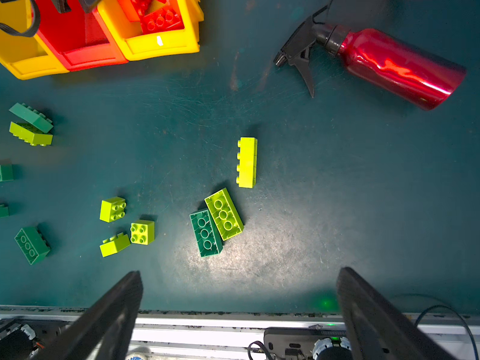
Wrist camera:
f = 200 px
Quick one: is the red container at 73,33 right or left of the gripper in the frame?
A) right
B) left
B) left
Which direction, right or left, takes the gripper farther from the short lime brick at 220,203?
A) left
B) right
B) right
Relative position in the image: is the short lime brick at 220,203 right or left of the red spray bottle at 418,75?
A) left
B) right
A) left
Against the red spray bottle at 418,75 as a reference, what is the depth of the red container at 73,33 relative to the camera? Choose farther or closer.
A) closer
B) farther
B) farther
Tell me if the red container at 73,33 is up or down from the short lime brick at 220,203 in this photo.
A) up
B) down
A) up
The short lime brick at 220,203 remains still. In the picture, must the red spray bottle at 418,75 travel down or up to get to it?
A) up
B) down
B) down
